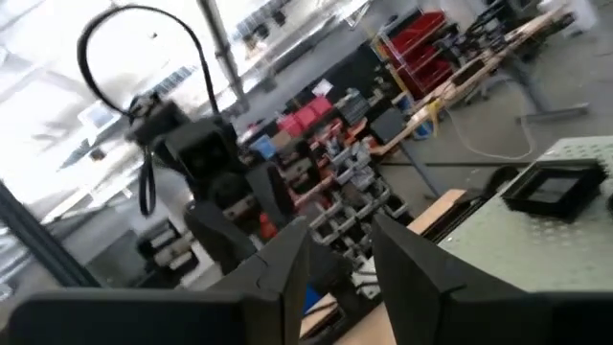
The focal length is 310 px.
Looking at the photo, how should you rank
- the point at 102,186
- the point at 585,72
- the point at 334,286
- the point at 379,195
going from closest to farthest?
the point at 334,286, the point at 379,195, the point at 585,72, the point at 102,186

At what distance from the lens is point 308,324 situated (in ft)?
2.316

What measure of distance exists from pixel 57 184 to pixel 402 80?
459.9 centimetres

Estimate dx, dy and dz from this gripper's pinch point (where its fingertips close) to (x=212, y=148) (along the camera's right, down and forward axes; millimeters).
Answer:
(-98, -42, 176)

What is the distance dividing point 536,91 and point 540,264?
9.579 ft

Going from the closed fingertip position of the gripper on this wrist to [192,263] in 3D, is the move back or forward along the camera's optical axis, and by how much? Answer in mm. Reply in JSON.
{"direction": "forward", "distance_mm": 181}

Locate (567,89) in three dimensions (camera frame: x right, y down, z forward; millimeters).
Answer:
(2283, -739, 2683)

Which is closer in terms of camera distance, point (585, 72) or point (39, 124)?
point (585, 72)

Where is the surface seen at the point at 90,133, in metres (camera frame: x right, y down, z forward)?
(-2.548, -0.475, 3.613)

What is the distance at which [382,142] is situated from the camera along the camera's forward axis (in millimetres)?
2201

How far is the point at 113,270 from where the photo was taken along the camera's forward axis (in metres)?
4.713

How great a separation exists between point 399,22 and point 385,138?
9.576 ft

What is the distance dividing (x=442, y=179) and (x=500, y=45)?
118.1 cm

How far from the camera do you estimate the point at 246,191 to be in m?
0.297

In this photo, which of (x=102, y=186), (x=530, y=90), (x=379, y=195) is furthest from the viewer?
(x=102, y=186)

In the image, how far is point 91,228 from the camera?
14.536 ft

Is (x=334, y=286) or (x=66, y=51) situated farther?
(x=66, y=51)

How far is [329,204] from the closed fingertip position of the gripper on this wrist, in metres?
2.100

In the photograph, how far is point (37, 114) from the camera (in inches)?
122.94

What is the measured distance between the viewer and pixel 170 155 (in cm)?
28.4

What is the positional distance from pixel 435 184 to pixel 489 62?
977 millimetres

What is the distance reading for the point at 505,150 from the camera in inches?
100.25

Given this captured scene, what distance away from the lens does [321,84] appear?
417.9 cm

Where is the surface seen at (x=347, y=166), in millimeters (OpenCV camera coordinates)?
(280, -54, 2147)

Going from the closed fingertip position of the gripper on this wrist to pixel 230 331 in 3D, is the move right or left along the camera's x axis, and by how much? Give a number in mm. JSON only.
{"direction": "left", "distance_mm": 20}

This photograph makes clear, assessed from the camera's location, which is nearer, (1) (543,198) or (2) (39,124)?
(1) (543,198)

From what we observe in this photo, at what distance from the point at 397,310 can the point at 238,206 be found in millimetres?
227
